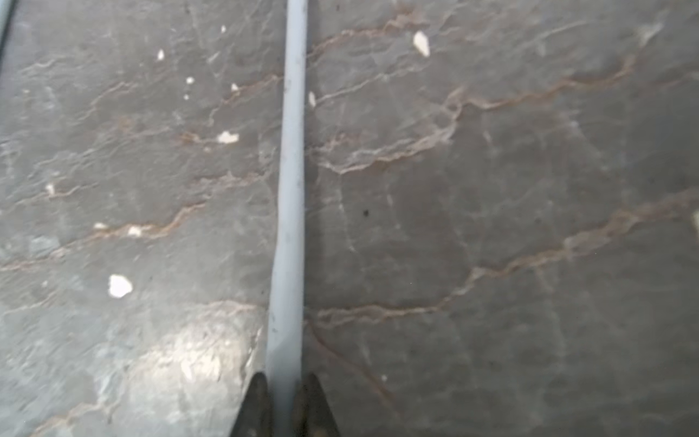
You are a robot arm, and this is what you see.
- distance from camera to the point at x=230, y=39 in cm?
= 9.8
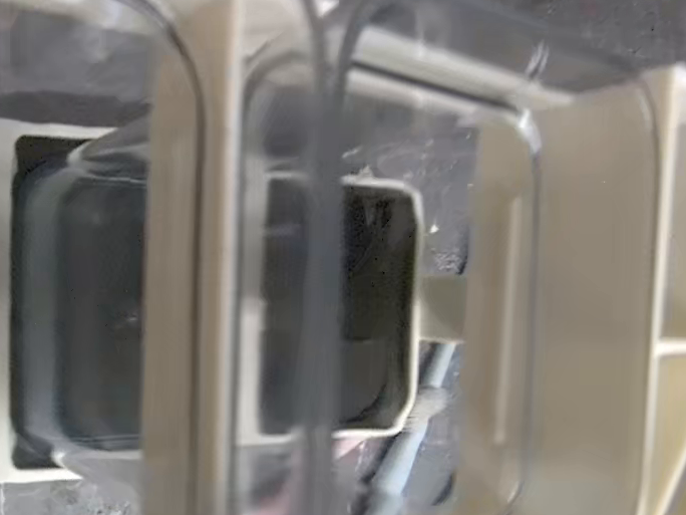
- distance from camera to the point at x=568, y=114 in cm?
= 12.8
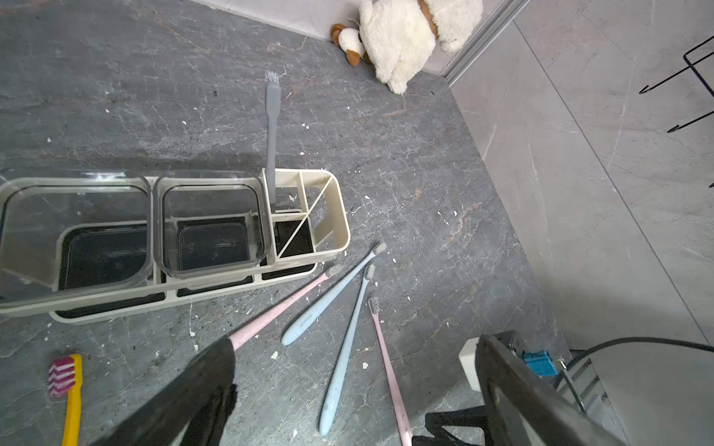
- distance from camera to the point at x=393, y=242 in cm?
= 40.7
